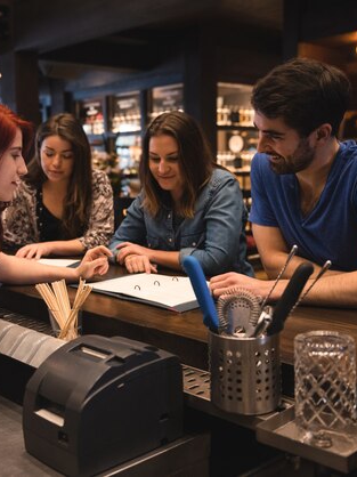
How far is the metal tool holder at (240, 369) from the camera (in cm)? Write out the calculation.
Edge pixels: (244, 337), (245, 416)
Physical size ~ 12.9 cm
Size in pixels = sqrt((245 - 244)**2 + (416 - 337)**2) = 79 px
Focal length ~ 600 px
Distance = focal length * physical size / size in pixels = 600 * 12.9 / 79 = 98.0 cm
